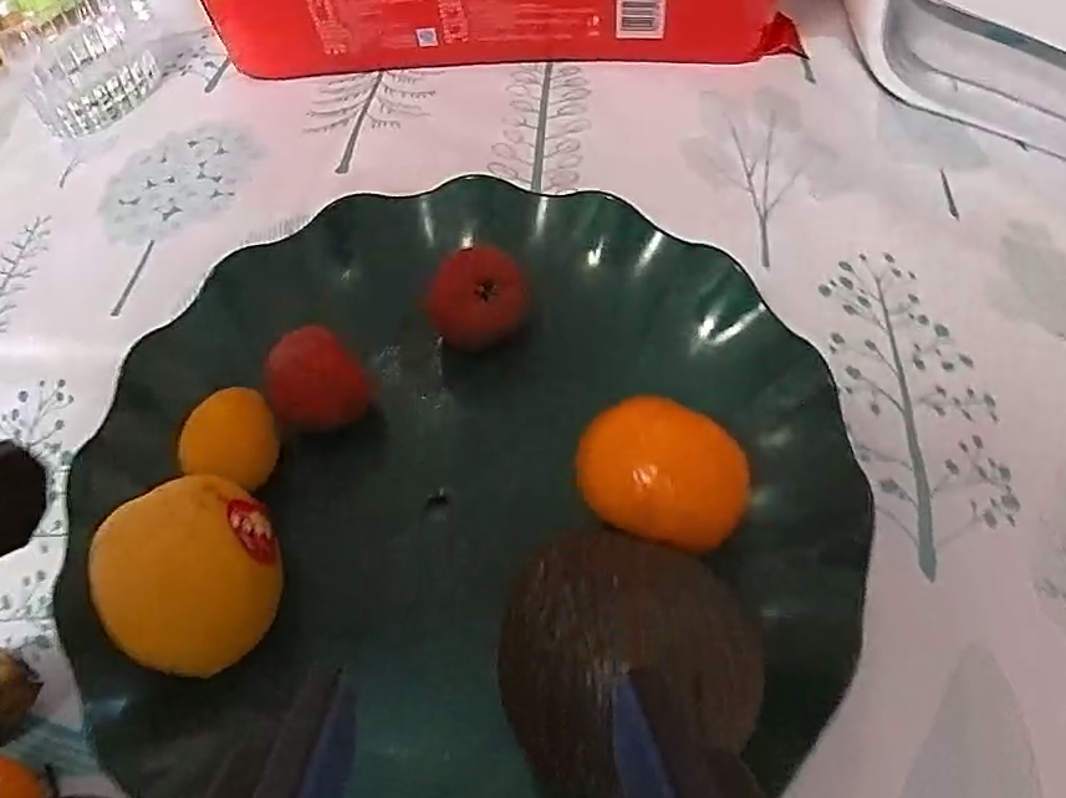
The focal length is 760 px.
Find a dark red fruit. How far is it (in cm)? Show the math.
Position in the image: (477, 303)
Edges: (433, 323), (520, 271)
Span in the image = √((520 − 433)² + (323 − 271)²) = 101 px
Actual span ≈ 3.2 cm
Depth = focal length × actual span / span in the image = 760 × 3.2 / 101 = 24.1 cm
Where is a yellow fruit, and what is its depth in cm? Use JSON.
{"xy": [185, 573], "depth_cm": 17.8}
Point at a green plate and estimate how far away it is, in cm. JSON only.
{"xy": [407, 522], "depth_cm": 22.5}
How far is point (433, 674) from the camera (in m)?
0.206
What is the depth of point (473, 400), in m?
0.239
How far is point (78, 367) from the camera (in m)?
0.275
